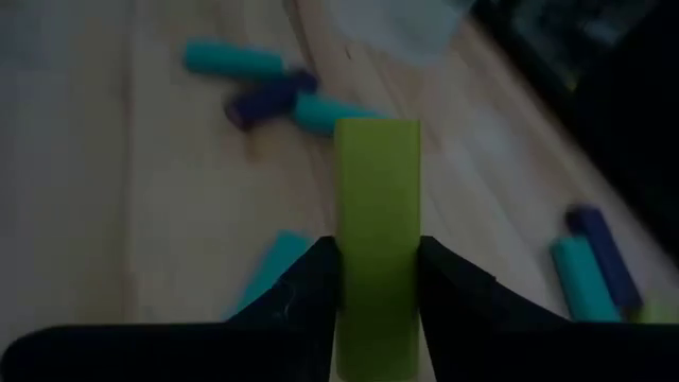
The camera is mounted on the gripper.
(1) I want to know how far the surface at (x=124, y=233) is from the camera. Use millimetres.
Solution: About 188 mm.
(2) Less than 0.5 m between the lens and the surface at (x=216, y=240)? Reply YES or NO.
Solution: YES.
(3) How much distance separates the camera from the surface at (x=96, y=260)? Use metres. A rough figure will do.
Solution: About 0.18 m.
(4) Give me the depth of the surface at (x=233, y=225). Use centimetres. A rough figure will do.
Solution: About 21 cm.
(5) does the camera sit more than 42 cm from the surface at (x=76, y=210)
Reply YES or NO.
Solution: NO.
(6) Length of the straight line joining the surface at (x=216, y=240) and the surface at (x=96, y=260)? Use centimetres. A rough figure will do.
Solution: About 6 cm.
